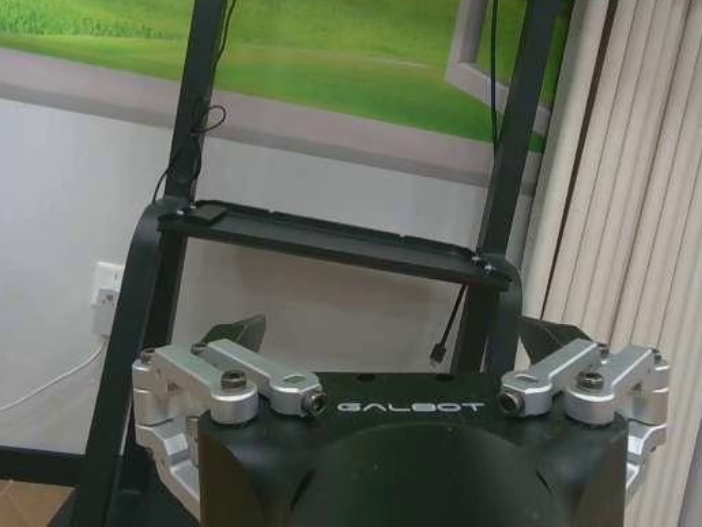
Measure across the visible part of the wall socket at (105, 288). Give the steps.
Real size ≈ 13.0 cm
Edge pixels: (96, 333), (111, 262)
Size in the image = sqrt((111 - 96)^2 + (333 - 262)^2) = 73 px
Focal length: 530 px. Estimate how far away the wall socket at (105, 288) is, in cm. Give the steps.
Distance = focal length * real size / size in the image = 530 * 13.0 / 73 = 94.4 cm
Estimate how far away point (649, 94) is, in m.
0.88
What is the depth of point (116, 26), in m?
0.91
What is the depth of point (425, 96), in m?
0.98
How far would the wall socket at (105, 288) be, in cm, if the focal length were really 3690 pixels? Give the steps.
Distance = focal length * real size / size in the image = 3690 * 13.0 / 73 = 657.1 cm
